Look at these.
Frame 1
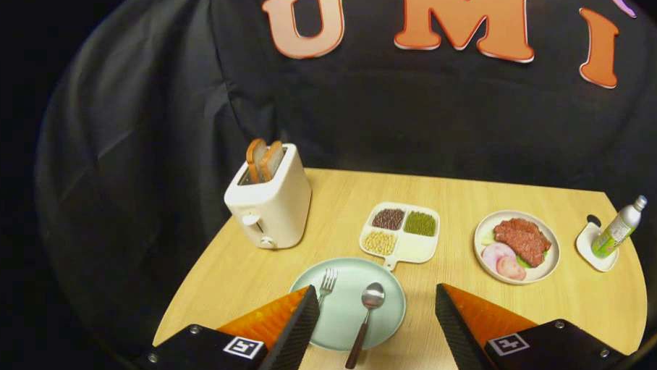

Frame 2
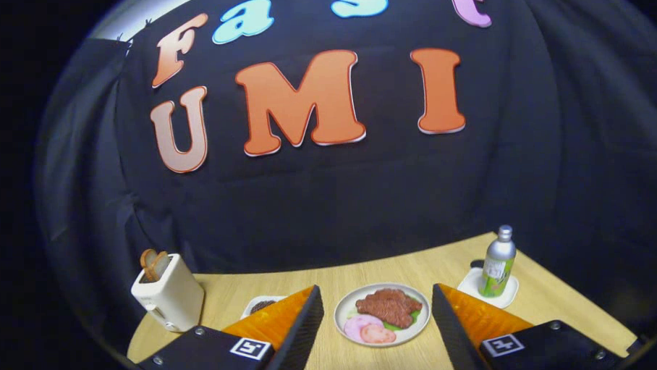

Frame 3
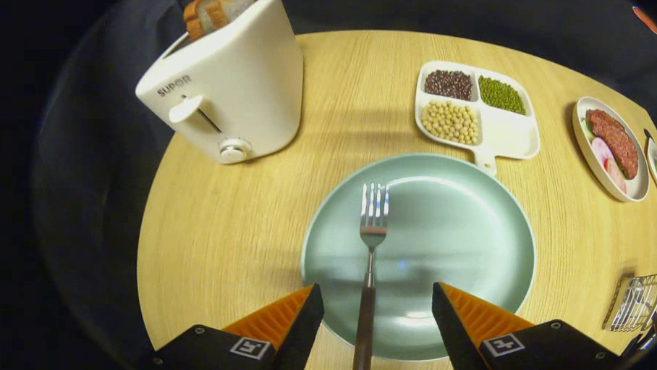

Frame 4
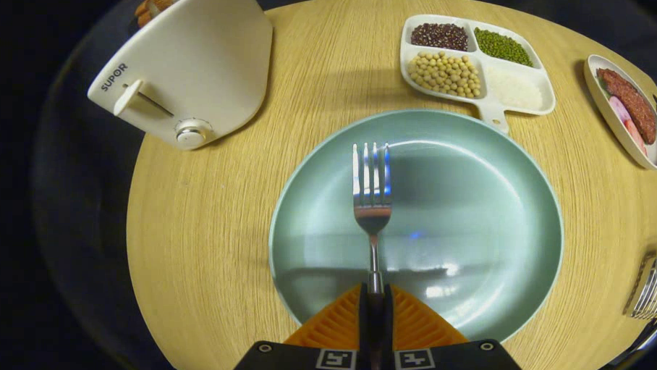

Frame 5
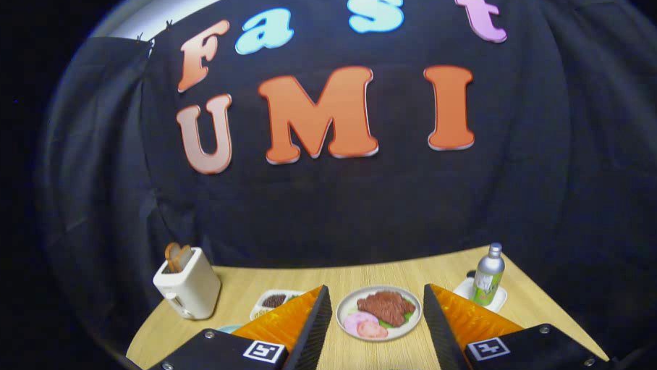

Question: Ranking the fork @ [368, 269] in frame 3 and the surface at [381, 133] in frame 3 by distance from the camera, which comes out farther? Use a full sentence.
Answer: Of the fork @ [368, 269] in frame 3 and the surface at [381, 133] in frame 3, the more remote from the camera is the surface at [381, 133] in frame 3.

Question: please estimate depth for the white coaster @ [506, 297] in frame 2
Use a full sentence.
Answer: The white coaster @ [506, 297] in frame 2 has a depth from the camera of 0.340 metres.

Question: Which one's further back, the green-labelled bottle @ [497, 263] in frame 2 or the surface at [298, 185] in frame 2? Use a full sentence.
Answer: Between the green-labelled bottle @ [497, 263] in frame 2 and the surface at [298, 185] in frame 2, the one lying at greater depth is the surface at [298, 185] in frame 2.

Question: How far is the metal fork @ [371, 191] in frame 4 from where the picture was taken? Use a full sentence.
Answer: Along the camera's viewing axis, the metal fork @ [371, 191] in frame 4 is 0.149 metres out.

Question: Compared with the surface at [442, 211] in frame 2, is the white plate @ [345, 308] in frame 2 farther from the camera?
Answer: no

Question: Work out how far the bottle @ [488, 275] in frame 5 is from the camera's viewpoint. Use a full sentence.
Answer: The distance from the camera to the bottle @ [488, 275] in frame 5 is 0.364 metres.

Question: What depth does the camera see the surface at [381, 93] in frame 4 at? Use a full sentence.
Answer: The surface at [381, 93] in frame 4 has a depth from the camera of 0.203 metres.

